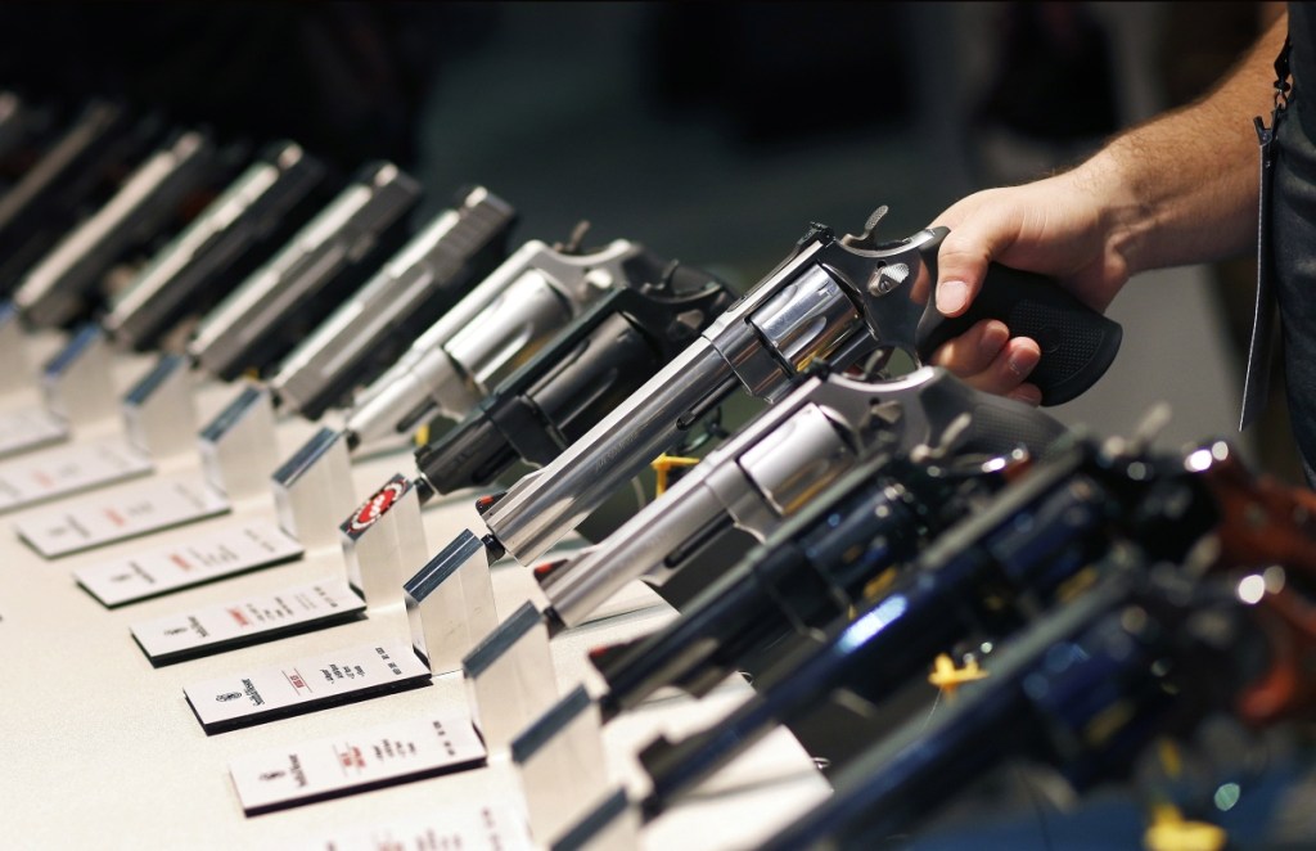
Give me the depth of the handgun at x=780, y=352. Report lengths in centimetres. Just the number.
Answer: 112.0
Give me the depth of the white price card at x=355, y=762. Report lengths in centimetres. Just the number.
Answer: 99.4
Give me the depth of the black rubber grip at x=1035, y=320. Report lengths in centimetres. Just the number.
Answer: 116.3
Give me the depth of the surface at x=783, y=499. Report lengths in centimetres. Just the number.
Answer: 102.5
Give me the depth of the surface at x=1170, y=685. Report lengths in centimetres. Just the number.
Answer: 81.7
Give me the depth of the surface at x=388, y=194. Report lengths in centimetres. Just the number.
Answer: 155.8
how far is it the handgun at x=780, y=352 to the black rubber grip at x=1035, y=320
Report lengths in centimetres. Just the number.
Answer: 12.3
